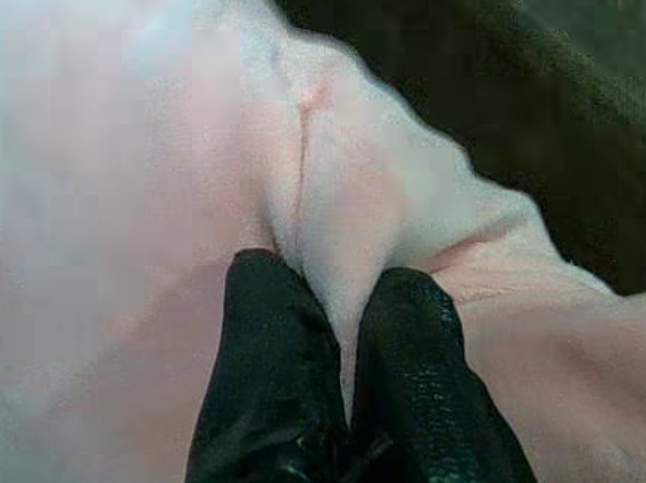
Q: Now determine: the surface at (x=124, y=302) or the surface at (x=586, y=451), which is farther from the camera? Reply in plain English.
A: Looks like the surface at (x=124, y=302).
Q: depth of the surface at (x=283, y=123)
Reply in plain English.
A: Roughly 3.8 in.
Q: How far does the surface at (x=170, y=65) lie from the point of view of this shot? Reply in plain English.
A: Close to 4.3 in.
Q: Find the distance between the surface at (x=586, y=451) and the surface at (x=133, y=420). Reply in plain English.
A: Best guess: 3.0 in.
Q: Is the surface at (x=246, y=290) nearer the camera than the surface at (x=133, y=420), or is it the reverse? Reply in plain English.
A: The closer one is the surface at (x=246, y=290).
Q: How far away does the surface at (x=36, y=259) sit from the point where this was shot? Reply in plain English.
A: Estimated at 5.0 in.
